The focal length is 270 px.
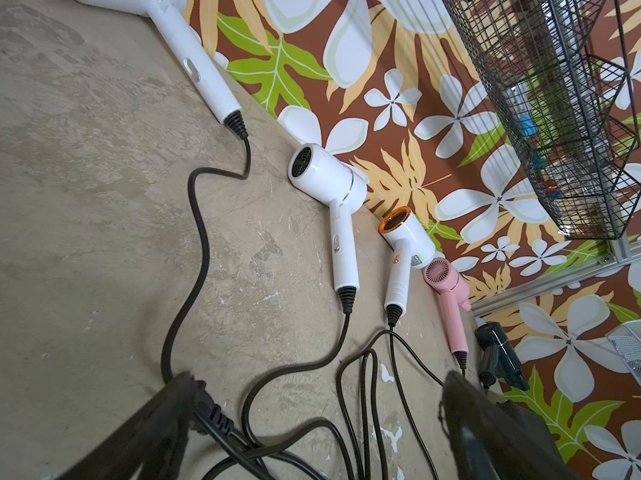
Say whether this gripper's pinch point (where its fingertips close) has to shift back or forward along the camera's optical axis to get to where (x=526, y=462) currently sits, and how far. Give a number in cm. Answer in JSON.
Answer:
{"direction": "back", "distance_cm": 3.6}

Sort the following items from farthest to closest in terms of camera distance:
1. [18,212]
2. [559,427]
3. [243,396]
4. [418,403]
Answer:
[559,427]
[418,403]
[243,396]
[18,212]

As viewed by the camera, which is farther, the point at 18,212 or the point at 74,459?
the point at 18,212

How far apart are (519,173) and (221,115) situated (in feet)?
1.953

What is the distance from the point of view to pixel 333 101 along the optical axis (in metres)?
0.484

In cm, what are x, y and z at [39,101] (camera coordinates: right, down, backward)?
(-20.7, -9.5, -19.8)

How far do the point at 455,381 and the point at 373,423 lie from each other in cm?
25.9

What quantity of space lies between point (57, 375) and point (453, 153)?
61.8 cm

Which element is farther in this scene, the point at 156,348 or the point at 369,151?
the point at 369,151

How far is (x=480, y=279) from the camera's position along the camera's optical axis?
820 millimetres

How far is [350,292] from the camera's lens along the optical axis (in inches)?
13.53

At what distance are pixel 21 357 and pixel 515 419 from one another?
66.7 cm

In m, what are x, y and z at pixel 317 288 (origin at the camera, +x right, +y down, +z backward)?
(-0.004, 0.056, -0.336)

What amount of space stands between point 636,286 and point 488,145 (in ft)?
1.820

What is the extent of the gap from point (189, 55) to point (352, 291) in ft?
1.083

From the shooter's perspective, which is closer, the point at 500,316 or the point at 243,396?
the point at 243,396

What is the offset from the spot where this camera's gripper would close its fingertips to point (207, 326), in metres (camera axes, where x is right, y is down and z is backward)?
(-0.090, 0.015, -0.119)

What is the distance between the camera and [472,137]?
519mm

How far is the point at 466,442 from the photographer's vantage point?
83mm

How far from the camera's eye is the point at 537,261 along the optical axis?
0.753 meters

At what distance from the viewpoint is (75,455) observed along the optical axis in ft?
0.450

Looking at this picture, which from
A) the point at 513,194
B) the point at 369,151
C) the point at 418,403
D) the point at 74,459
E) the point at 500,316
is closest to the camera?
the point at 74,459

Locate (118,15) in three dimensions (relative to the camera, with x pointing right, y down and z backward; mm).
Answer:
(-223, -233, -295)

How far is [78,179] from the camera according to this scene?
0.638 feet

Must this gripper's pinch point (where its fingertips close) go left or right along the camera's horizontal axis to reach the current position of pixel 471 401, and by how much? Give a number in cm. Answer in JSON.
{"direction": "right", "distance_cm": 4.4}

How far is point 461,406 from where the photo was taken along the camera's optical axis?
0.275 ft

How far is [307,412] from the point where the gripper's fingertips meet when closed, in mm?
179
